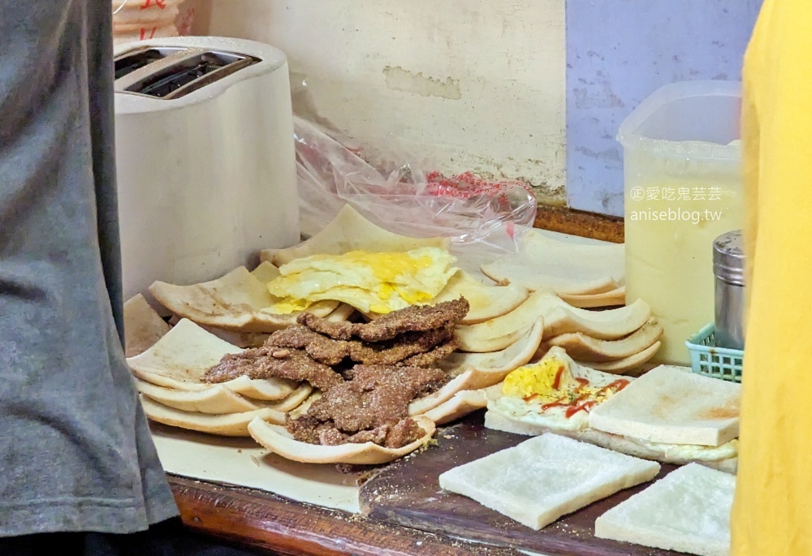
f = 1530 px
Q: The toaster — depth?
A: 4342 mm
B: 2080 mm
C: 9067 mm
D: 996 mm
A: D
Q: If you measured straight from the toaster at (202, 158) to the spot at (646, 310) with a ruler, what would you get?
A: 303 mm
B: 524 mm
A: A
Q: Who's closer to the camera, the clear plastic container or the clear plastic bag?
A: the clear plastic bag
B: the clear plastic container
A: B
